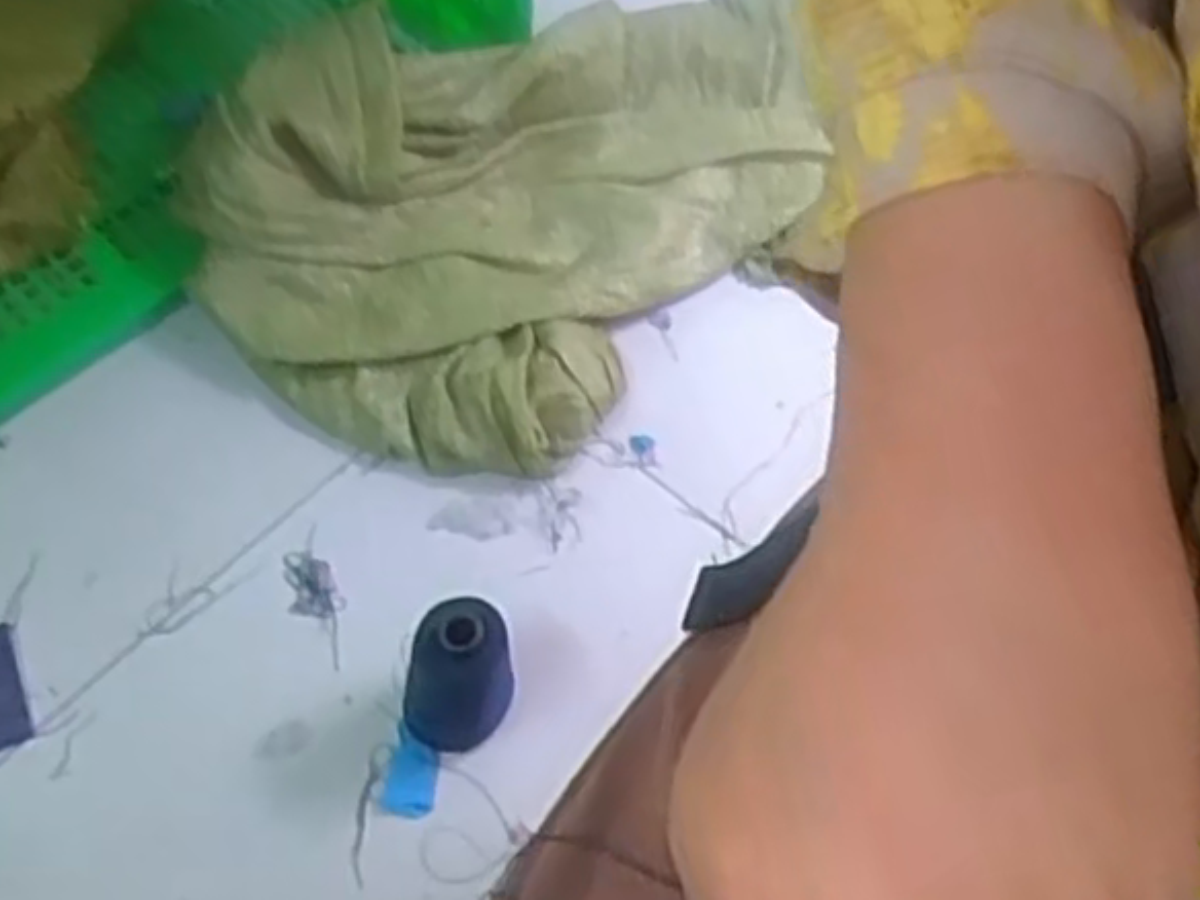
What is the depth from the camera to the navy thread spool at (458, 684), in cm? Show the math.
Opposite edges: (459, 596), (459, 753)
Actual size across the line of sight ≈ 9.0 cm
Size in the image = 753 - 596 = 157 px
Focal length ≈ 1290 px
Depth = focal length * actual size / size in the image = 1290 * 9.0 / 157 = 73.9 cm
